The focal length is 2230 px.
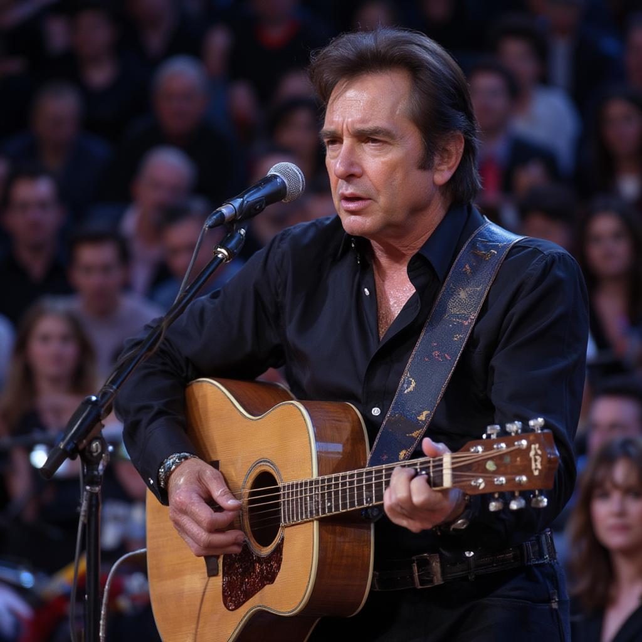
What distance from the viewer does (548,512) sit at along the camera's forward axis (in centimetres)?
508

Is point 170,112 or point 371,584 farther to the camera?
point 170,112

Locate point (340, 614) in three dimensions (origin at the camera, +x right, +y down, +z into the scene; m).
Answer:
(0.05, 0.74, 5.61)

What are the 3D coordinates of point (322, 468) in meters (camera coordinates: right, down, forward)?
(0.00, 0.37, 5.62)

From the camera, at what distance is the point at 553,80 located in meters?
18.8

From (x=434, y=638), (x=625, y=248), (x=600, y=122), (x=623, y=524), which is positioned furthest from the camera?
(x=600, y=122)

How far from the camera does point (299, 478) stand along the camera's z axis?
5.76 metres

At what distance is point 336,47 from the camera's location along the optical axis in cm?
639

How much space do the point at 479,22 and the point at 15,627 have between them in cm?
1048

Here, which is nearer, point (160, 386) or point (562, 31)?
point (160, 386)

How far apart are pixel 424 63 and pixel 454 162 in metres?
0.33

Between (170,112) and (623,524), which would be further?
(170,112)

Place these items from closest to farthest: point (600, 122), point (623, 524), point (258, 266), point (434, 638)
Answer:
point (434, 638) → point (258, 266) → point (623, 524) → point (600, 122)

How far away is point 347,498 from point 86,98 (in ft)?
46.3

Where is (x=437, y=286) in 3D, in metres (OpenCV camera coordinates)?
(0.31, -0.09, 5.97)

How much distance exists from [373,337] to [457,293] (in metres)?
0.37

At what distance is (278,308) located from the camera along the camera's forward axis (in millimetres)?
6738

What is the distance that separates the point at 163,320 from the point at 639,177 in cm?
1011

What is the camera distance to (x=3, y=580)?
35.0ft

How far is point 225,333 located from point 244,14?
1275cm

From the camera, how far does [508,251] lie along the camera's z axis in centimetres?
582

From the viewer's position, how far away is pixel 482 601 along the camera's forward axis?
547cm

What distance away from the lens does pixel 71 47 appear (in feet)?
64.5
